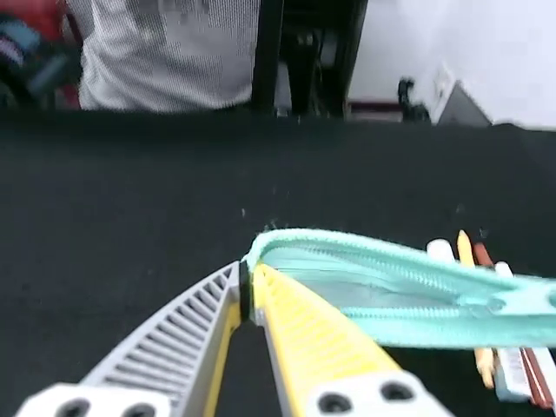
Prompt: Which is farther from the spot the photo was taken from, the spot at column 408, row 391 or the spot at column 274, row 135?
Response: the spot at column 274, row 135

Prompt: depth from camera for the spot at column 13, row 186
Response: 14.7 inches

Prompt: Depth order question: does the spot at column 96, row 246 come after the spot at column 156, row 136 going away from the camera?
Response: no

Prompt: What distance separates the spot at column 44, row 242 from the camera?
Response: 13.1 inches

